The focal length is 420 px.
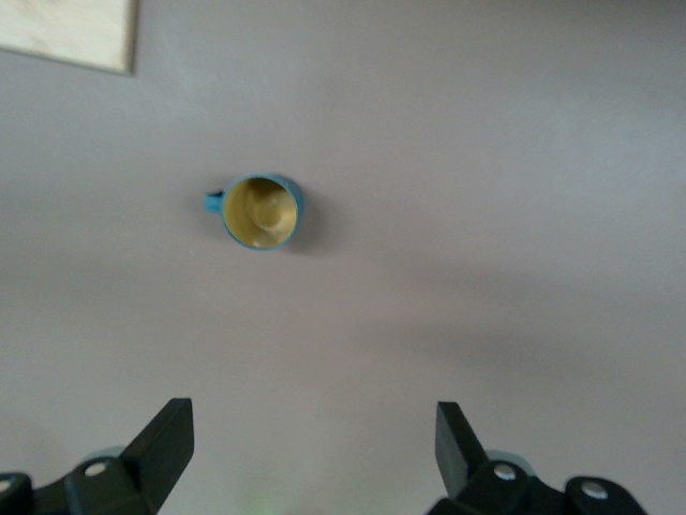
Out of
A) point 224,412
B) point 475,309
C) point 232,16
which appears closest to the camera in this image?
point 232,16

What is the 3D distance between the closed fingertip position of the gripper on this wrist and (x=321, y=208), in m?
0.387

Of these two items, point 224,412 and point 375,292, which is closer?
point 375,292

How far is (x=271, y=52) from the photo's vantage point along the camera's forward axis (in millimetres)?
487

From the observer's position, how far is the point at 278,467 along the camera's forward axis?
0.619 metres

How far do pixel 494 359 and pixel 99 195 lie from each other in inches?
22.44

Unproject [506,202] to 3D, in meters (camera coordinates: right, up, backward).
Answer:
(0.205, 0.072, -0.527)

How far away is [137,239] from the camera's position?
0.540 metres

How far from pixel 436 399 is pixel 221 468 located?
338mm

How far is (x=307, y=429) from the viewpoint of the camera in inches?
23.75

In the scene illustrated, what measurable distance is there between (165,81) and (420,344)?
46.7 centimetres

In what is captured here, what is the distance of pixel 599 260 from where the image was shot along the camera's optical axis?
0.543 meters

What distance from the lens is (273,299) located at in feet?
1.830

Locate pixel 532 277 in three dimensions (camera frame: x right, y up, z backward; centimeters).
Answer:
(24.7, -2.4, -54.9)

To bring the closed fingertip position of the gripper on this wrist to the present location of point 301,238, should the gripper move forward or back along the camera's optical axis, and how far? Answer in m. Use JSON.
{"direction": "forward", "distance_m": 0.375}

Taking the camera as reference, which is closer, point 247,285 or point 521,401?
point 247,285

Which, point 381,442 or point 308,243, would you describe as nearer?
point 308,243

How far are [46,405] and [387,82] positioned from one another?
65.1 centimetres

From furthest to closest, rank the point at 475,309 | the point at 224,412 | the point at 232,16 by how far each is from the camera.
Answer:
the point at 224,412
the point at 475,309
the point at 232,16

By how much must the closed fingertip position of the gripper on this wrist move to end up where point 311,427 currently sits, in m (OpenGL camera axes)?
(-0.039, -0.185, -0.438)

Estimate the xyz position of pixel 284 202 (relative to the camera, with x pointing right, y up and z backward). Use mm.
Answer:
(-78, 72, -527)

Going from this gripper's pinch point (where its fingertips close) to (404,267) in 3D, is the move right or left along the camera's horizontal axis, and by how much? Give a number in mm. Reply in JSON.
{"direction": "right", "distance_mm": 88}

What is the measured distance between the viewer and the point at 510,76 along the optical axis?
0.492 meters

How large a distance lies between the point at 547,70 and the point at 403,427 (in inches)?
19.97

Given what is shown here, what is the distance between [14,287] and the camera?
555 mm

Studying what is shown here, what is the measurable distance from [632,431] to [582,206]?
34.8cm

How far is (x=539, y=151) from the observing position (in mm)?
512
